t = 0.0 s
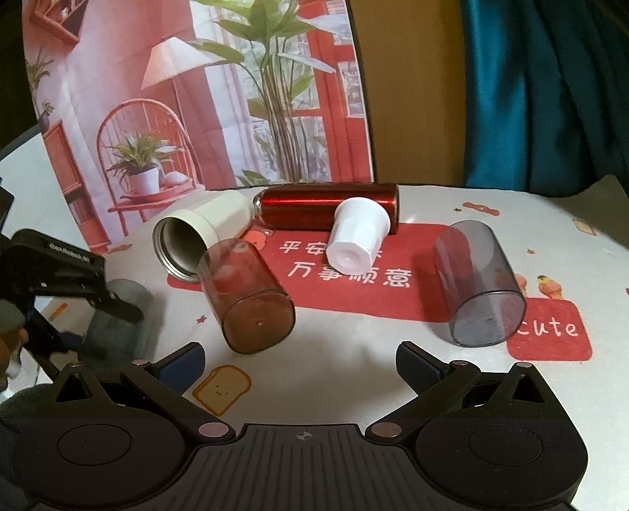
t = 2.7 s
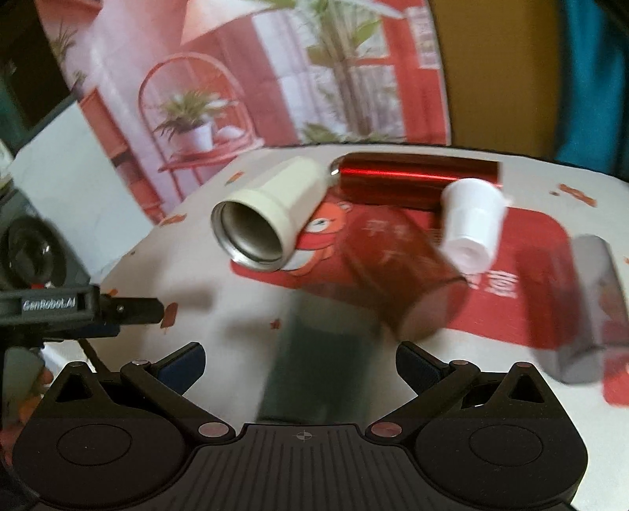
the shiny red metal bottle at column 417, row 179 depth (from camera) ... 0.274 m.
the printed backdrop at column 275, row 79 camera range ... 0.589 m.
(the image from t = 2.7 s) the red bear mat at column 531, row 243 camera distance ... 0.225 m.
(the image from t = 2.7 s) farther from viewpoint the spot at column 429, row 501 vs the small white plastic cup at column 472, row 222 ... The small white plastic cup at column 472, row 222.
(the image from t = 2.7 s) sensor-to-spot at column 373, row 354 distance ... 0.210 m.
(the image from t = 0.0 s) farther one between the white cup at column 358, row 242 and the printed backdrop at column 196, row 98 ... The printed backdrop.
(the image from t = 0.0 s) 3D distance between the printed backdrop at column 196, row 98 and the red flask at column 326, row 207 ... 0.574 m.
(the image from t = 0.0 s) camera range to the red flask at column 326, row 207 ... 0.356 m.
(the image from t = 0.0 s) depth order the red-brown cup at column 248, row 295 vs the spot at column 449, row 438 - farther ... The red-brown cup at column 248, row 295.
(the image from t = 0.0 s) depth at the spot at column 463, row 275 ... 0.194 m.
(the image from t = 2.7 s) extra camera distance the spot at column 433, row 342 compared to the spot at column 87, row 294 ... 0.081 m.
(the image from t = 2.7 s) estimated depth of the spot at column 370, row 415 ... 0.178 m.
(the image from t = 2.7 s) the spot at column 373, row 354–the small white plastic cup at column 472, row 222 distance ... 0.132 m.
